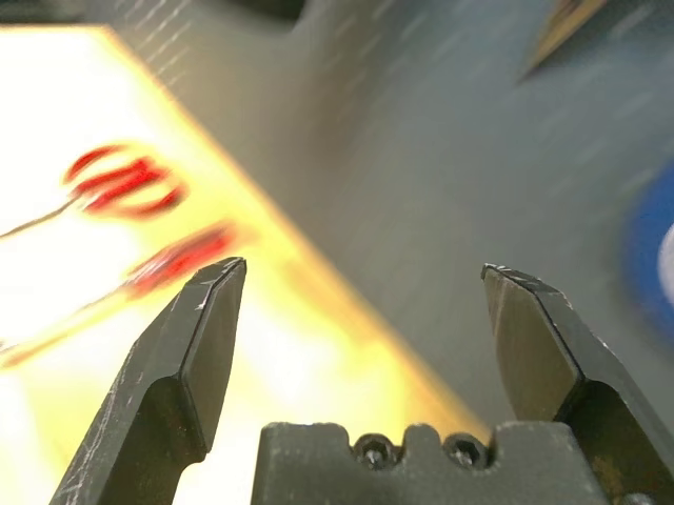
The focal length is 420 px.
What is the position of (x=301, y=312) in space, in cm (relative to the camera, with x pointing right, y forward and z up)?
(-2.5, 34.0, -5.2)

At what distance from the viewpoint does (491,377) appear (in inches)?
11.49

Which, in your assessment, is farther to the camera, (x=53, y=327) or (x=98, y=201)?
(x=98, y=201)

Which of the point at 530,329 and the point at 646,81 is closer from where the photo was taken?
the point at 530,329

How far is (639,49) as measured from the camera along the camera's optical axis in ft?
0.586

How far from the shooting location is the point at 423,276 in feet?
0.994

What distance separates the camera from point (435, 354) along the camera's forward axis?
32.0 centimetres

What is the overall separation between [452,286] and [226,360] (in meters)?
0.209

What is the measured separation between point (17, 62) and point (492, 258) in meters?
0.513

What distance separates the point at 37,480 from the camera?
0.217m

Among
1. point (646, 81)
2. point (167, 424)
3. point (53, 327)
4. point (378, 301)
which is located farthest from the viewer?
point (378, 301)

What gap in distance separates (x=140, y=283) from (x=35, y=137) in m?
0.194

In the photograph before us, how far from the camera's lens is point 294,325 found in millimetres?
330

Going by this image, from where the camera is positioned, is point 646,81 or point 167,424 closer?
point 167,424

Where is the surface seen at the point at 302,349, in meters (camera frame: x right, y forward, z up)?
(-0.022, 0.317, -0.076)

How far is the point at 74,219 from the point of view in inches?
13.17

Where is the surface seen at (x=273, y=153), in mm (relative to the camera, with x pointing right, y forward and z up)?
(-53, 376, 86)

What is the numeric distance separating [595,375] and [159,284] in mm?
299

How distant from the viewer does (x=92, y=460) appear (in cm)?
6.5

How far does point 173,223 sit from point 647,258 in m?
0.331

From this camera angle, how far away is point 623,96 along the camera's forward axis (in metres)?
0.188

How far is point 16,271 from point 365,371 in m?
0.259

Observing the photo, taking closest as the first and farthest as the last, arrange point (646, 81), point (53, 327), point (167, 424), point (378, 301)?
1. point (167, 424)
2. point (646, 81)
3. point (53, 327)
4. point (378, 301)
